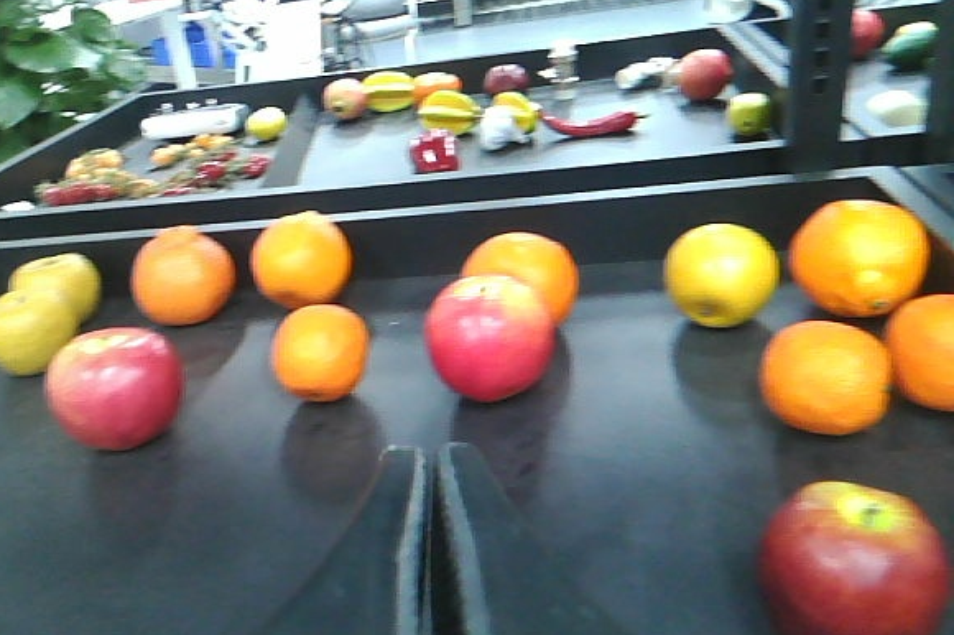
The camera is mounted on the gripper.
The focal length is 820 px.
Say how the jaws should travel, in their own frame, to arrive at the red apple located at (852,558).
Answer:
Right 18.1 cm, then down 15.3 cm, then forward 18.5 cm.
